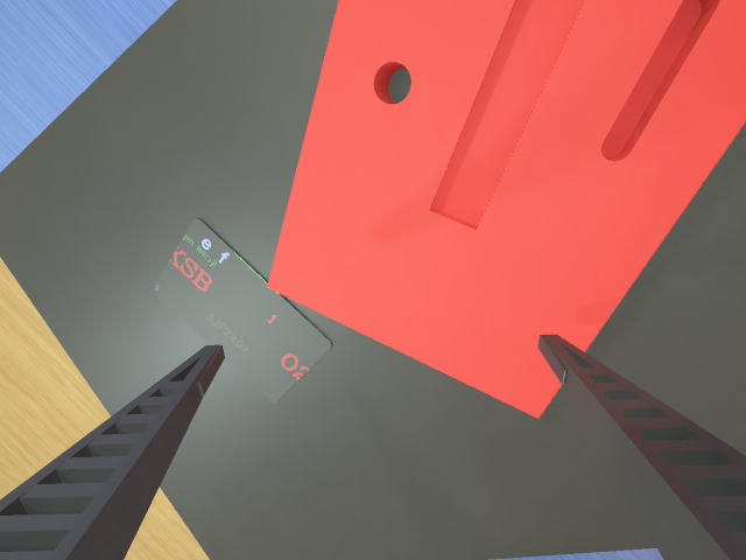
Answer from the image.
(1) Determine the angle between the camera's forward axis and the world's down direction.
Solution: 27°.
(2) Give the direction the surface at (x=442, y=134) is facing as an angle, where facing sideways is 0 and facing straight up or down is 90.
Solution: 90°.
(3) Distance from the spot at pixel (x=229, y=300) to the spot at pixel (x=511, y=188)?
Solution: 13.8 centimetres.
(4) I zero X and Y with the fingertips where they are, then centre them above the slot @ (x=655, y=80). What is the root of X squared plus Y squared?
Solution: 10.3 centimetres.
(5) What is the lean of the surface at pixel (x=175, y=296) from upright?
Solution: 90°.
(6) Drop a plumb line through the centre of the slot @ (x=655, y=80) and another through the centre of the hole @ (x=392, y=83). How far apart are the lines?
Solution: 7.2 centimetres.
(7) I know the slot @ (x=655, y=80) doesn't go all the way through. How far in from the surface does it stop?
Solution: 1.1 centimetres.
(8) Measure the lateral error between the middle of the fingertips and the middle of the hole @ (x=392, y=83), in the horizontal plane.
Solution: 7.9 centimetres.
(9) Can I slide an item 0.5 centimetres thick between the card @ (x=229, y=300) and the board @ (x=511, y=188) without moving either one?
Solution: Yes.
